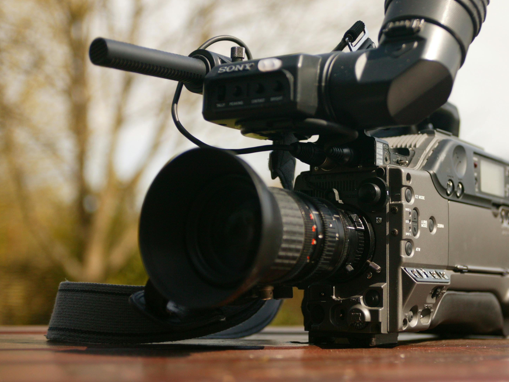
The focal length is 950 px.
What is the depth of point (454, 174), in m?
0.940
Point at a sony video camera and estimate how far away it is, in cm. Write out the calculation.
Pixel: (356, 189)
Opposite edges: (143, 249), (477, 146)
Size in pixels = sqrt((477 - 143)^2 + (249 - 146)^2) = 350 px
Real size: about 30.2 cm
Distance from the camera = focal length * real size / size in pixels = 950 * 30.2 / 350 = 82.0 cm
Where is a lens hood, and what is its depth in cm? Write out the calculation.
Pixel: (207, 229)
Opposite edges: (198, 307), (217, 149)
Size in pixels = sqrt((217 - 198)^2 + (307 - 149)^2) = 159 px
Real size: about 12.9 cm
Distance from the camera = focal length * real size / size in pixels = 950 * 12.9 / 159 = 77.1 cm
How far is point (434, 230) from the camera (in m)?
0.893
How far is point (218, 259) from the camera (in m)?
0.778
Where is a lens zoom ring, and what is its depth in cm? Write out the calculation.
Pixel: (289, 234)
Opposite edges: (284, 275), (290, 194)
Size in pixels = sqrt((290 - 284)^2 + (275 - 194)^2) = 81 px
Real size: about 6.4 cm
Distance from the camera = focal length * real size / size in pixels = 950 * 6.4 / 81 = 75.1 cm
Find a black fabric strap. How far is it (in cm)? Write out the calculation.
Pixel: (138, 326)
Opposite edges: (52, 313), (270, 320)
Size in pixels = sqrt((270 - 52)^2 + (320 - 313)^2) = 218 px
Real size: about 19.6 cm
Distance from the camera = focal length * real size / size in pixels = 950 * 19.6 / 218 = 85.4 cm
